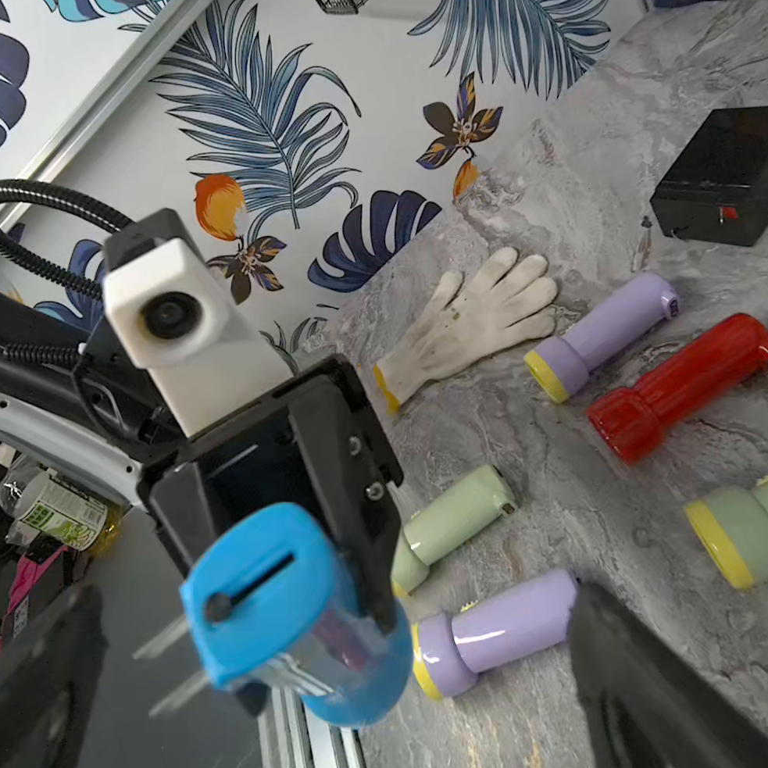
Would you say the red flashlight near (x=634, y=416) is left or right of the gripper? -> right
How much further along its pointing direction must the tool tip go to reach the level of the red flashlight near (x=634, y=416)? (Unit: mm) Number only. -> 233
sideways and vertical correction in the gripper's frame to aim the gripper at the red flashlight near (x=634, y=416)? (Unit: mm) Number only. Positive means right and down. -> [201, 129]
